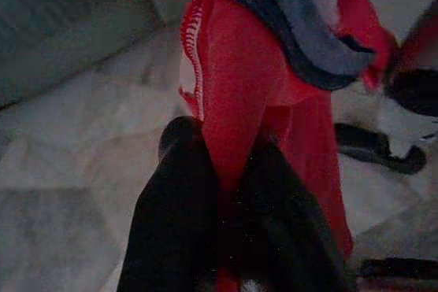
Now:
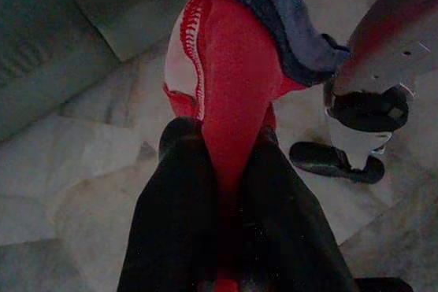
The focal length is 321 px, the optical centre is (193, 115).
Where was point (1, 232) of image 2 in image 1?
[35, 176]
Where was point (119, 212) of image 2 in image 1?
[147, 171]
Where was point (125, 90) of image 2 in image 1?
[164, 53]
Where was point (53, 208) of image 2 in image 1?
[84, 159]
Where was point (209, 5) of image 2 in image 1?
on the gripper
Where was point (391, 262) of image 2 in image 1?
[419, 255]
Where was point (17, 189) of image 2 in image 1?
[52, 138]
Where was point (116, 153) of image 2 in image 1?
[150, 114]
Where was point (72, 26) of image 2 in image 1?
out of view
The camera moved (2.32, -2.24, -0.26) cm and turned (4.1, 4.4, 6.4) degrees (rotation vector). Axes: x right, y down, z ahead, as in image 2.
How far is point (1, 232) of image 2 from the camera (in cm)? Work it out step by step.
Same point in image 1: (35, 176)
Lens distortion: small
Without the rotation = (35, 176) rotated by (-4.1, -4.4, -6.4) degrees = (10, 223)
Parallax in x = 10 - 1 = 9 px, too small to triangulate
Estimated depth ≈ 75.9 cm
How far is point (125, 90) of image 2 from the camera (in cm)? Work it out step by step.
Same point in image 1: (164, 53)
Lens distortion: small
Without the rotation = (164, 53) rotated by (-4.1, -4.4, -6.4) degrees = (134, 81)
Parallax in x = 134 - 125 = 9 px, too small to triangulate
Estimated depth ≈ 81.1 cm
